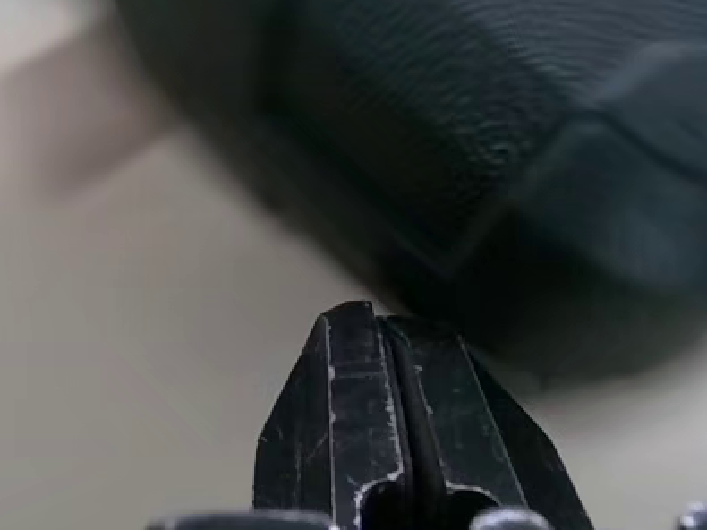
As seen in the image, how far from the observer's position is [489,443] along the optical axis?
0.067 m

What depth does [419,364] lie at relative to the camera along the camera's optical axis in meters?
0.078

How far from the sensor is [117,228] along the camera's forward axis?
12.7 centimetres

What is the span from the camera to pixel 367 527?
60 millimetres

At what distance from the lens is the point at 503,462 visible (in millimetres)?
64

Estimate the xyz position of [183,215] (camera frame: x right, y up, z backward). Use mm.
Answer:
(-31, 9, -129)

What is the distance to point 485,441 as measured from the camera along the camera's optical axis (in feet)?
0.219

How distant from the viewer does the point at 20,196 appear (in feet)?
0.423

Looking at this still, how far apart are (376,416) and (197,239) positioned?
2.68 inches

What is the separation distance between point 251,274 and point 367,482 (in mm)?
66

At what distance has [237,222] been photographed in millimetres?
128

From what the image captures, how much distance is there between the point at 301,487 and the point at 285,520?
0.033ft

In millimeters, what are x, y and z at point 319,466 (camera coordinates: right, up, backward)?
(-3, -18, -63)

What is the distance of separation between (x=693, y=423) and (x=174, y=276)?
8.9 centimetres

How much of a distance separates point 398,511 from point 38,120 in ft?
0.360

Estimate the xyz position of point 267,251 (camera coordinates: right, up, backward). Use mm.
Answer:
(-15, 2, -124)

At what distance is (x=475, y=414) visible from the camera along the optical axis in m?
0.070
